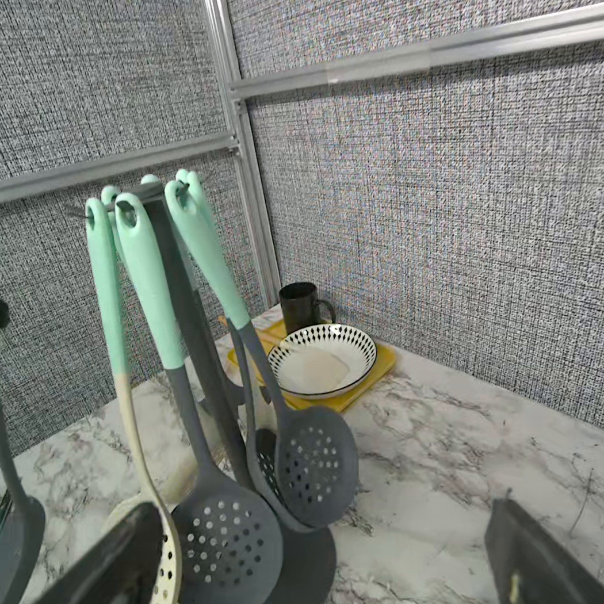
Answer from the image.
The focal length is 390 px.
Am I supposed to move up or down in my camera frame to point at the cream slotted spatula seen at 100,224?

up

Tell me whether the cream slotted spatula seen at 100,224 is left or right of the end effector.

left

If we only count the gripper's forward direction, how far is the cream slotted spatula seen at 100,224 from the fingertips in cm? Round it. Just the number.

17

